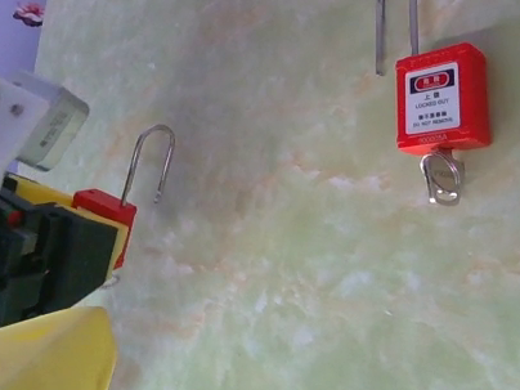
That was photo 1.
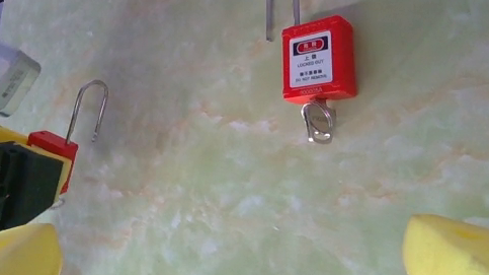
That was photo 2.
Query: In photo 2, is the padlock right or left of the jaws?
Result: right
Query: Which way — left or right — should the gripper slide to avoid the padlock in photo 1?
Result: left
